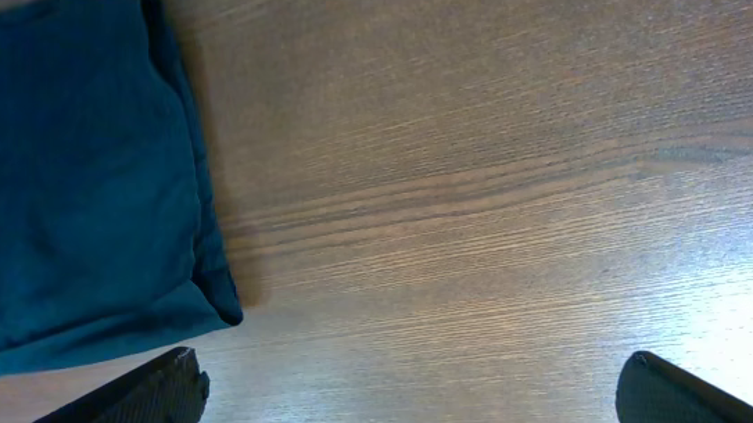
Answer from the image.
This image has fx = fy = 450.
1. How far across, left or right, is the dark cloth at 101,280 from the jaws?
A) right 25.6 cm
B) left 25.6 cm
B) left 25.6 cm
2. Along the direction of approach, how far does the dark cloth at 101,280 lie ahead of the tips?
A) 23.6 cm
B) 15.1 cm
A) 23.6 cm
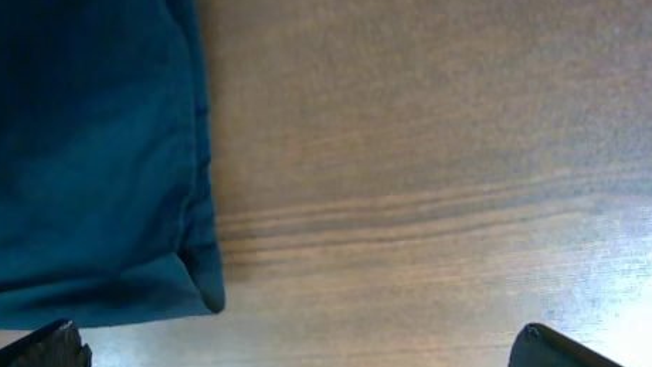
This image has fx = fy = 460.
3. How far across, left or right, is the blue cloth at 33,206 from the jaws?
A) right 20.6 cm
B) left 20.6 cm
B) left 20.6 cm
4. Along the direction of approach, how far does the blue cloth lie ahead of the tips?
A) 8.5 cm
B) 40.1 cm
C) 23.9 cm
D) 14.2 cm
C) 23.9 cm
